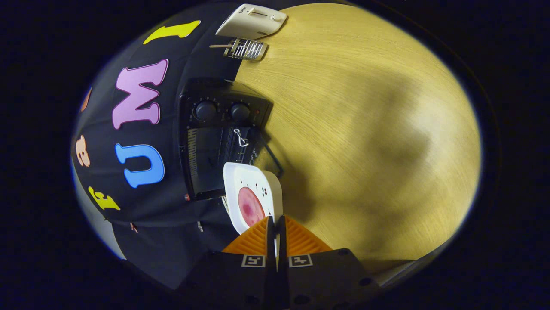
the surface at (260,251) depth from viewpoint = 7.3 cm.
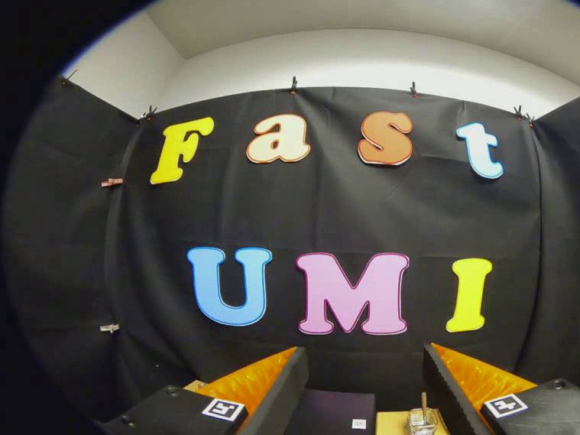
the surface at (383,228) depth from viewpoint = 68.8 cm.
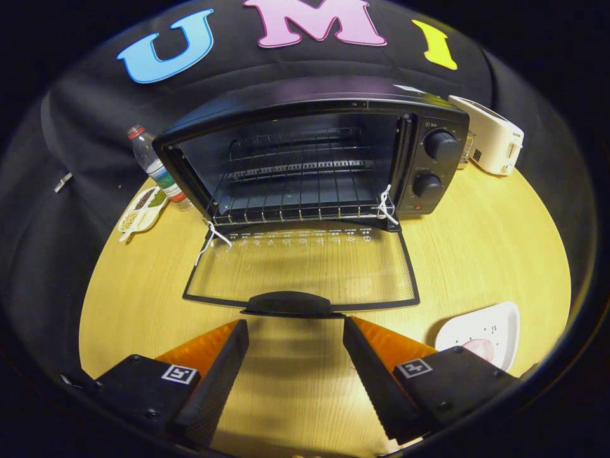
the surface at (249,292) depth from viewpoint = 24.1 cm.
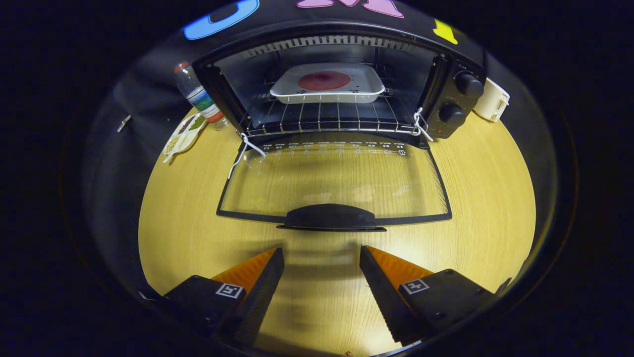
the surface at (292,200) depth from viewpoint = 19.6 cm.
